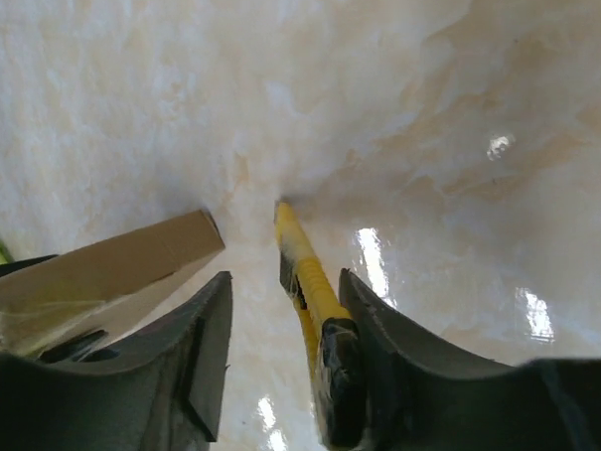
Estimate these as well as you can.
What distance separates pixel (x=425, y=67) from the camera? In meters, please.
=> 0.155m, roughly.
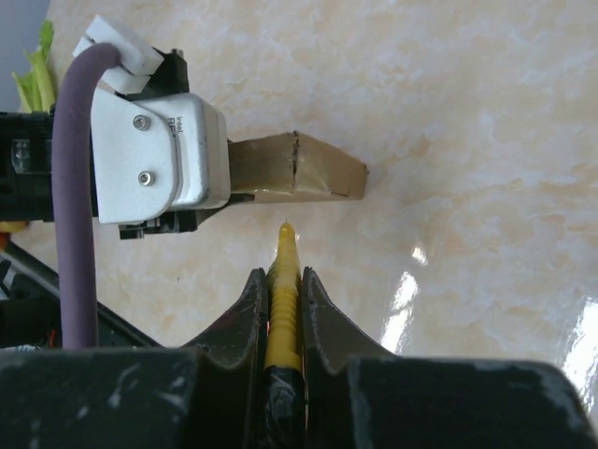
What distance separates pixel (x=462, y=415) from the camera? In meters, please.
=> 0.031m, roughly.
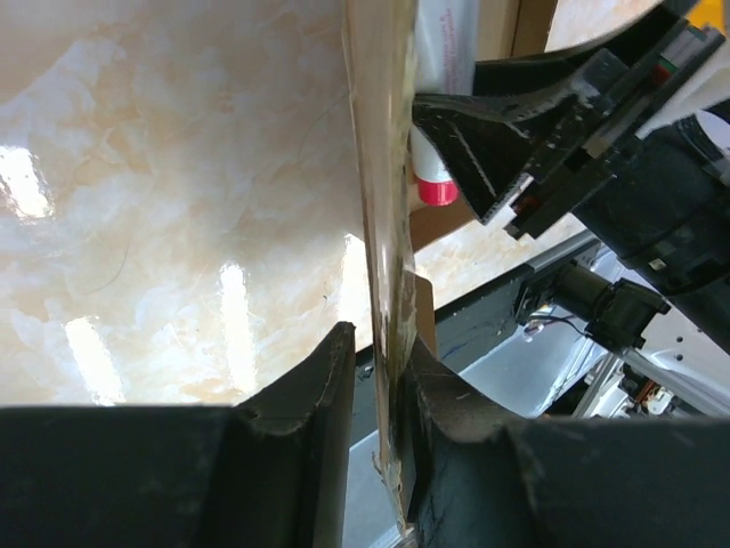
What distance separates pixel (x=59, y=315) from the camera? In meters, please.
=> 0.196m, roughly.
